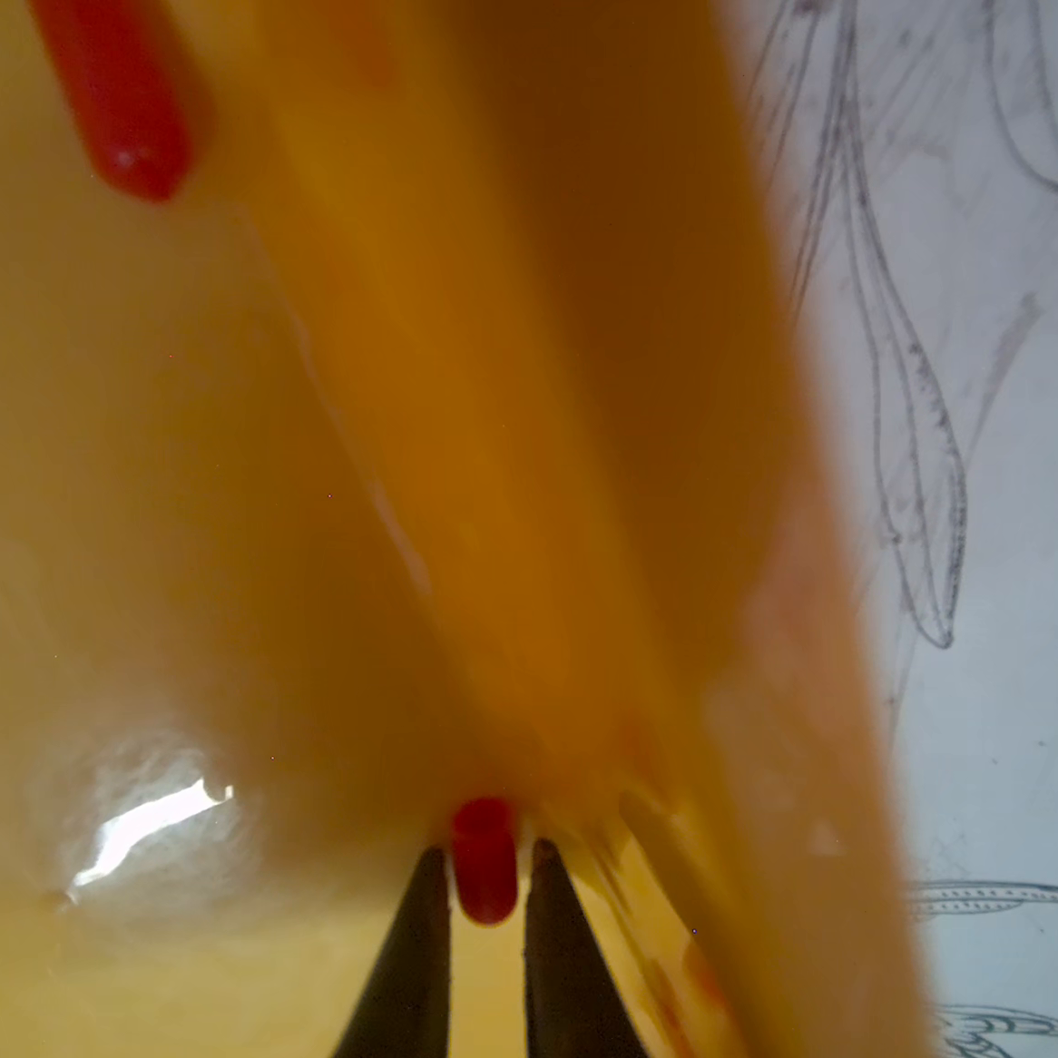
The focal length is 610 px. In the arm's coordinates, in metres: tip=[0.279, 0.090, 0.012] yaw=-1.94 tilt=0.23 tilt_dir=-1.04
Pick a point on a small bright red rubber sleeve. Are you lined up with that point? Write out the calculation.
Small bright red rubber sleeve: pixel (481, 848)
Spot straight below the gripper: (489, 883)
Error right in the picture ~ -0.002 m
Error up in the picture ~ 0.007 m
Picture right, in the arm's axes = (cos(yaw), sin(yaw)) = (cos(-1.94), sin(-1.94)) = (-0.361, -0.933)
Picture up, in the arm's axes = (-sin(yaw), cos(yaw)) = (0.933, -0.361)
Move = error right * picture right + error up * picture up = -0.002 * (-0.361, -0.933) + 0.007 * (0.933, -0.361) = (0.007, -0.001) m
New position = tip + move = (0.279, 0.090) + (0.007, -0.001) = (0.286, 0.089) m
Length of the move = sqrt(0.007**2 + (-0.001)**2) = 0.007 m
Lined up (within 0.02 m)? 0.007 < 0.02, so yes
